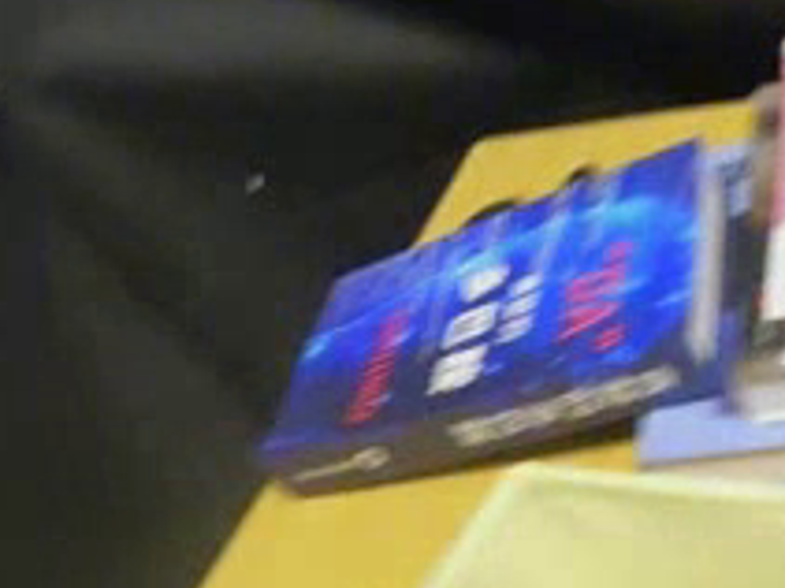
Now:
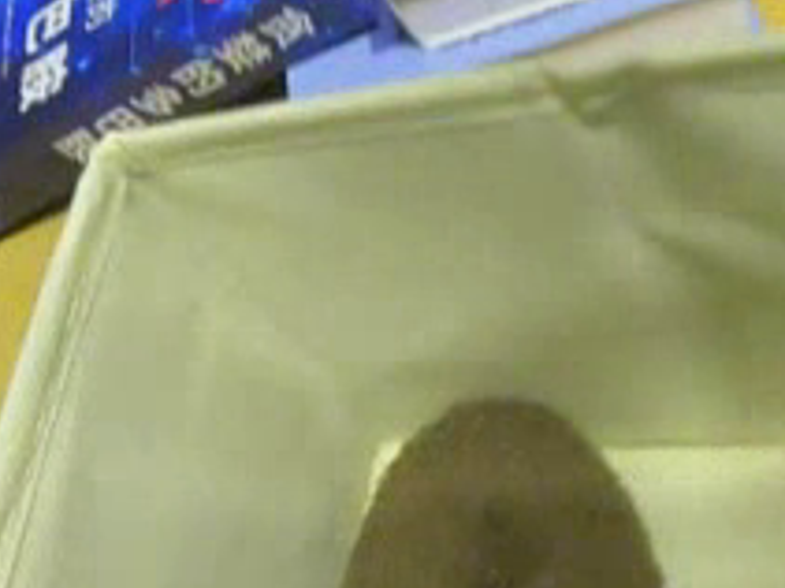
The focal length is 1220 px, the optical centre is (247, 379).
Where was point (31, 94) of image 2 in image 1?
[443, 382]
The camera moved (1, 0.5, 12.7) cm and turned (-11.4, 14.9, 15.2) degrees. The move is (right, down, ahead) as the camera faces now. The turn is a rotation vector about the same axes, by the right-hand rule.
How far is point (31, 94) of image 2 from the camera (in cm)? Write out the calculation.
Match in image 1: (443, 382)
Lens distortion: too large to triangulate
Depth ≈ 48.4 cm
